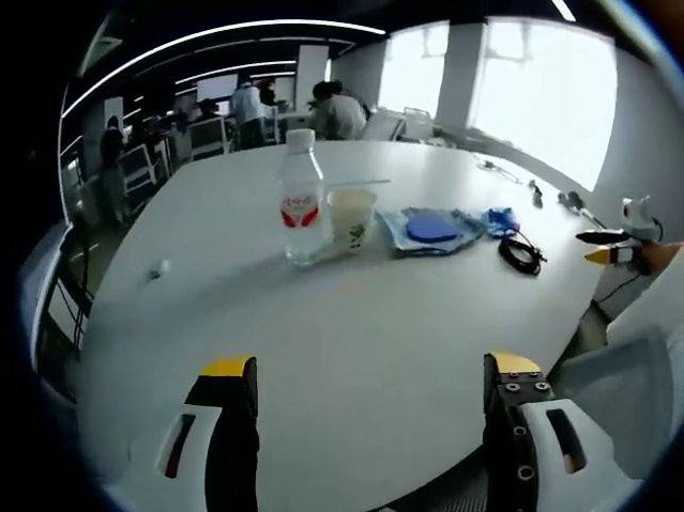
How far does the spot at [375, 123] lie from the point of view of this shot? No need to be exact. Say it as you would aloud. -> one thousand four hundred forty-five millimetres
In this picture, how far from the camera is the spot at [348, 424]? No need to be exact. Say it as you would aloud. -> one hundred fifty-eight millimetres
what is distance of the spot at [343, 234] to the camera
No need to be exact. Say it as you would aloud. -> three hundred eleven millimetres
what is distance of the spot at [244, 211] to the camera
No need to be exact. Say it as you would aloud. -> four hundred forty-four millimetres
For my depth test, please say which of the spot at [230, 321] and the spot at [418, 145] is the farther object. -> the spot at [418, 145]
Checking: how far is the spot at [451, 444] from my camera right now? No need to be exact. Say it as you would aloud. -> one hundred thirty-three millimetres
